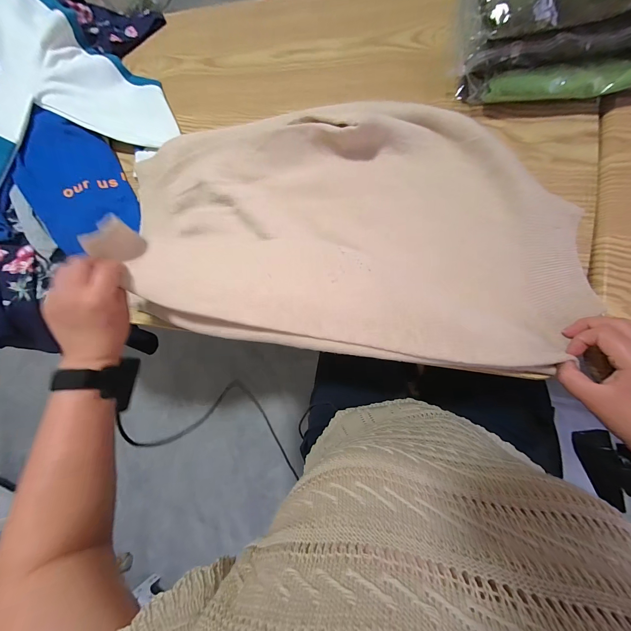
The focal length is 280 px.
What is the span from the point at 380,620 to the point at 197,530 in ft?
4.339

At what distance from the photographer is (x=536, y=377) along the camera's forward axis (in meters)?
0.305

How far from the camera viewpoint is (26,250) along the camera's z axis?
0.443 meters

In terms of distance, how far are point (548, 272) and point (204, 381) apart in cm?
130.4

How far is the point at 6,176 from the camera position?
0.441 m

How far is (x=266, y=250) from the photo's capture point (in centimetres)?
37.4

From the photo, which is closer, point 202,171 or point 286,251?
point 286,251

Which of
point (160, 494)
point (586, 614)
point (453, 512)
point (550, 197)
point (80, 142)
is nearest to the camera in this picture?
point (586, 614)

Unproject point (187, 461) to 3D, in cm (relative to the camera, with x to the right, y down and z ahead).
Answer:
(-51.1, 58.5, 111.9)

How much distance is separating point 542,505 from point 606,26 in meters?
0.453

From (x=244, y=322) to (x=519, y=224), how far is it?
34.1 centimetres

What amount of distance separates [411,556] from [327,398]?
17.67 inches

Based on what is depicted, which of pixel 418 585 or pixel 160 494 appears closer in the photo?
pixel 418 585

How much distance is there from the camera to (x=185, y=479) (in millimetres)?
1121

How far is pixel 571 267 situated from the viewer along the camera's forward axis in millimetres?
309

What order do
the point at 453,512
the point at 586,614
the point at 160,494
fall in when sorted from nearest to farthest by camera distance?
1. the point at 586,614
2. the point at 453,512
3. the point at 160,494

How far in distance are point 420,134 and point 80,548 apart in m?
0.572

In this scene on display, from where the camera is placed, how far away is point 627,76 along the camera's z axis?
11.94 inches

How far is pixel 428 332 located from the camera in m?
0.305

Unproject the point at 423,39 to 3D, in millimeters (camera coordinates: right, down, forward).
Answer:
(158, -405, 410)

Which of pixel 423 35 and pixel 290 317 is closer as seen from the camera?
pixel 290 317

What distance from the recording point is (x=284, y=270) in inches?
13.92

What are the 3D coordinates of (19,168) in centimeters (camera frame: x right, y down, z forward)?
(-47.2, -23.4, 44.5)
